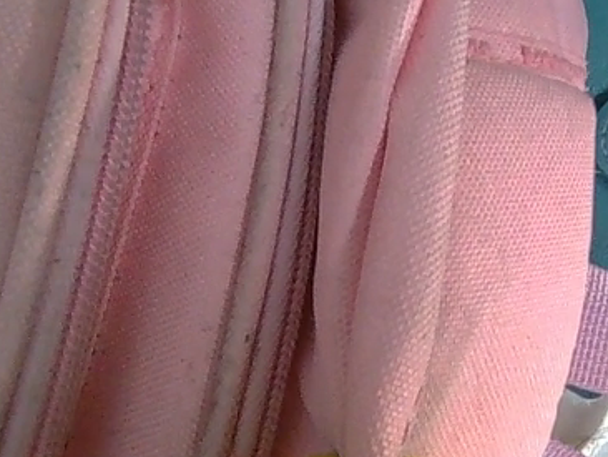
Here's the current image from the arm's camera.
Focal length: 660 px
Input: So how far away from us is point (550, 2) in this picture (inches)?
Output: 4.3
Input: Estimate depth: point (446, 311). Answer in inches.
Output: 3.2
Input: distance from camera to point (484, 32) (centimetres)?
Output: 10.2
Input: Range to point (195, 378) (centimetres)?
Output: 8.9
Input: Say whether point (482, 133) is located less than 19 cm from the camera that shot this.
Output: Yep.
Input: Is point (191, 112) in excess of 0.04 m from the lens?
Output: Yep.
